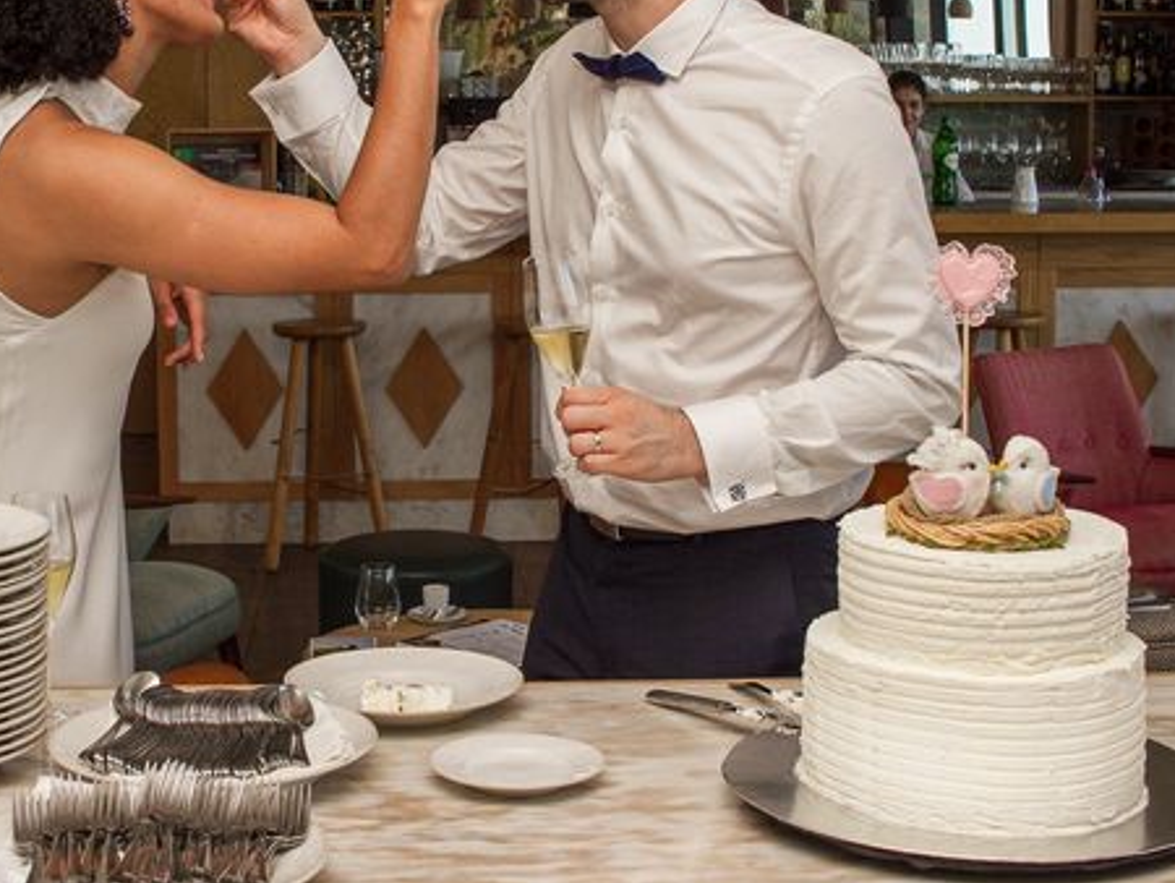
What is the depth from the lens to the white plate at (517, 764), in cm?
177.7
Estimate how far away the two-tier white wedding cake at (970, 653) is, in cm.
158.0
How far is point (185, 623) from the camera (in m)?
4.230
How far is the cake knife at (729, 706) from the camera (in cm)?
194.5
